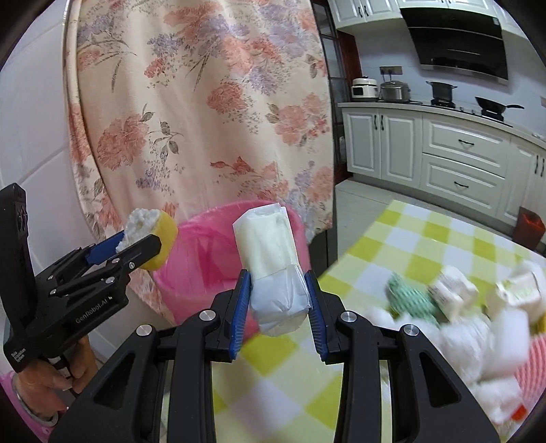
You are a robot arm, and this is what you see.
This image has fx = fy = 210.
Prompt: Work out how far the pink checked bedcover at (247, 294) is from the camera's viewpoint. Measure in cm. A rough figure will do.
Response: I can't see the pink checked bedcover here.

Prompt: Measure how much further back point (161, 157) is relative to point (139, 371). Measure in cm. A rough figure will do.
Response: About 31 centimetres further away.

